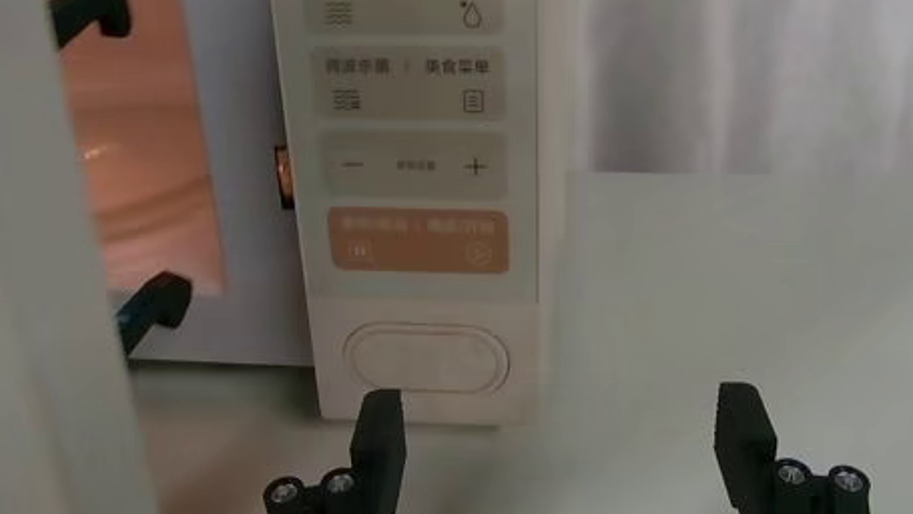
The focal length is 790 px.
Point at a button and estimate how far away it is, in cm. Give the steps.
Pixel: (418, 358)
Edges: (346, 358), (508, 358)
Size in pixels = 508 - 346 = 162 px
True size ≈ 5.7 cm
Distance from the camera = focal length · true size / size in pixels = 790 · 5.7 / 162 = 27.8 cm
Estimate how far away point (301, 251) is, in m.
0.26
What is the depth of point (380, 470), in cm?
15.3
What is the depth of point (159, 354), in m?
0.32
